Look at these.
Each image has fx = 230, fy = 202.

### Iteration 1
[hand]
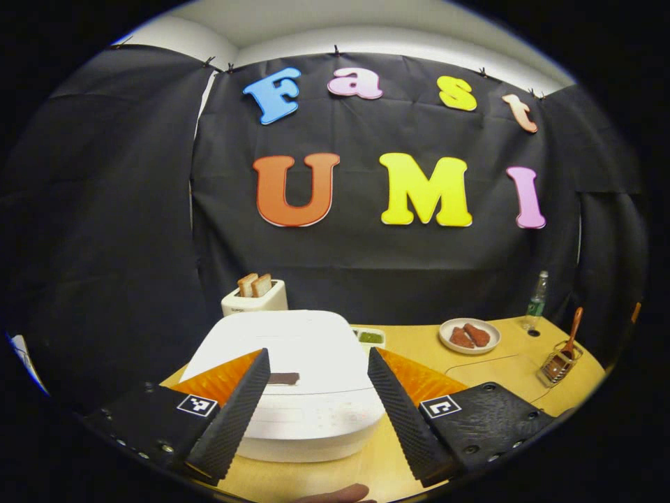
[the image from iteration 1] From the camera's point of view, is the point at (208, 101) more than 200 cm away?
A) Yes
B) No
B) No
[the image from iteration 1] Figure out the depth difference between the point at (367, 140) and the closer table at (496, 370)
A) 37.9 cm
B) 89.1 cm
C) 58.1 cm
A) 37.9 cm

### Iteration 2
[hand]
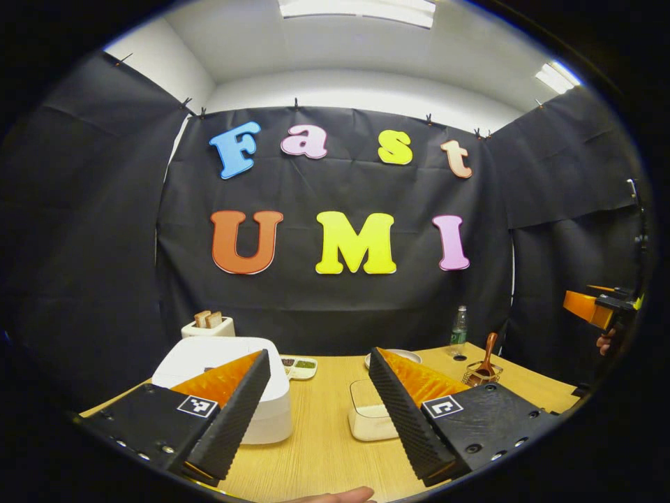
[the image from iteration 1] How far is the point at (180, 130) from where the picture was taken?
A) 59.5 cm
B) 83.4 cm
A) 59.5 cm
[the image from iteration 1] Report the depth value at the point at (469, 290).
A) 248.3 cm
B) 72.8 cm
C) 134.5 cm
B) 72.8 cm
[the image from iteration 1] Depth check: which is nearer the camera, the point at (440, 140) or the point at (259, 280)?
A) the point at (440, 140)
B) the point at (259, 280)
B) the point at (259, 280)
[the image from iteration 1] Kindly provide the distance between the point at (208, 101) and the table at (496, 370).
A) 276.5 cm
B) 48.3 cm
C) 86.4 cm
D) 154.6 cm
D) 154.6 cm
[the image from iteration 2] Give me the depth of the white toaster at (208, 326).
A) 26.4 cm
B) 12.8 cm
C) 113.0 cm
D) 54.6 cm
D) 54.6 cm
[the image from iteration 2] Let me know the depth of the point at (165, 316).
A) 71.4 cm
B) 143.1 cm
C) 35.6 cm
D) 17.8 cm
A) 71.4 cm
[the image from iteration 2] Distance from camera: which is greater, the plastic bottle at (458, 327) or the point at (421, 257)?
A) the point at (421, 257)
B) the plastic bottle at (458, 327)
A) the point at (421, 257)
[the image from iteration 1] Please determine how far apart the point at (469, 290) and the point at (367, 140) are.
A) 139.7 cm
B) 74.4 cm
B) 74.4 cm
